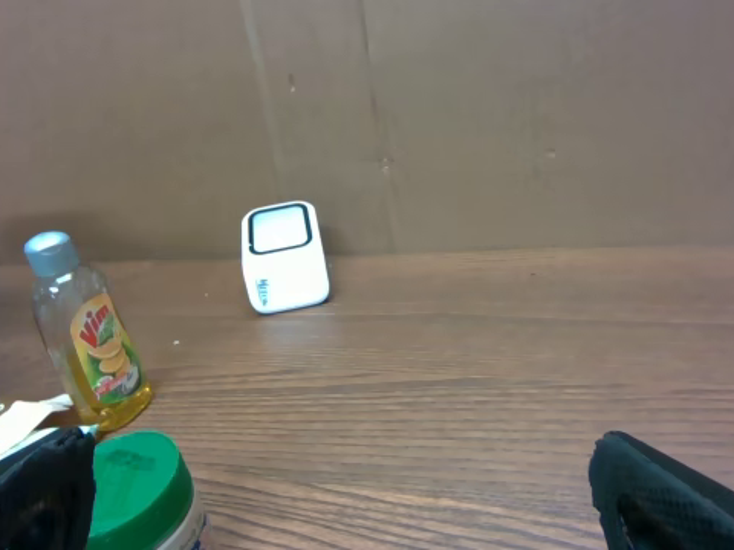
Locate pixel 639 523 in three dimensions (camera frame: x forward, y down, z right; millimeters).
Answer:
(82, 41, 45)

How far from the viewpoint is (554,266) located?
55.6 cm

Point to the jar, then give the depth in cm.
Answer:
[144,489], 23.2 cm

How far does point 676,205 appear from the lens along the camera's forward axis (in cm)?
53.8

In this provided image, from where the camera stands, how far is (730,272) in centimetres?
49.2

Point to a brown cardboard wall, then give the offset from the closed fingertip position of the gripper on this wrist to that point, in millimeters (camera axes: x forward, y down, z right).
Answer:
(483,106), offset (453, -221, 131)

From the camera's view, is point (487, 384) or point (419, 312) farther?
point (419, 312)

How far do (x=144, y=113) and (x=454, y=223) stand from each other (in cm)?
44.9

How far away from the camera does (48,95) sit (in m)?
0.708

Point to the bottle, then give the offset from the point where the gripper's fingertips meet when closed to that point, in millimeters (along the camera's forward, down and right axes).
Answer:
[92,336], offset (281, 13, -209)

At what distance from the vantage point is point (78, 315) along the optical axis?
14.47 inches

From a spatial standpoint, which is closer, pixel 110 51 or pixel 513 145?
pixel 513 145

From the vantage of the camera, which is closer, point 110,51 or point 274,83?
point 274,83

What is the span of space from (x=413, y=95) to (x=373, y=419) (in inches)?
14.48

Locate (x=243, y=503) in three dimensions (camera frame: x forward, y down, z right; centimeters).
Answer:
(32.1, 14.9, -8.0)

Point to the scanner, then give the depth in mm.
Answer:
(283, 255), 538 mm

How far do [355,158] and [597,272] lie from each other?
308mm

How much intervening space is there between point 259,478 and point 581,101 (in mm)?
473

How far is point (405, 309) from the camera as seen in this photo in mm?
518

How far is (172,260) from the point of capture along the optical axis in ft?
2.483

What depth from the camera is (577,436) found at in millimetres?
333
